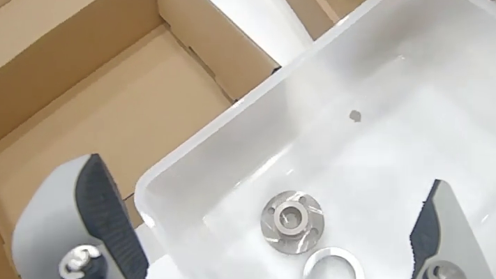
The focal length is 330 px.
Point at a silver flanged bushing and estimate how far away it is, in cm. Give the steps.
Pixel: (291, 217)
Edge pixels: (292, 190), (292, 254)
Apparent span = 254 − 190 = 64 px
True span ≈ 5.6 cm
Distance from the camera = focal length × true span / apparent span = 330 × 5.6 / 64 = 28.9 cm
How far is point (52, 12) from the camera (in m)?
0.400
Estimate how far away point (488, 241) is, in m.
0.269
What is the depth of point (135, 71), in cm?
39.7
